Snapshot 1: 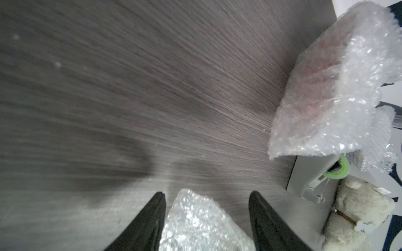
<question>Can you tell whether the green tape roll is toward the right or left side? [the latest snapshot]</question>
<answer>right</answer>
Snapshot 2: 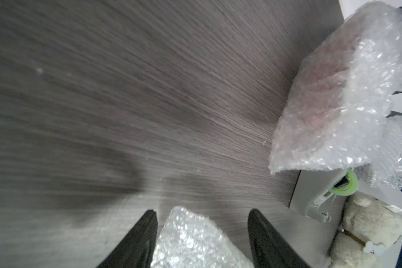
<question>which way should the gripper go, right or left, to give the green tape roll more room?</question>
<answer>left</answer>
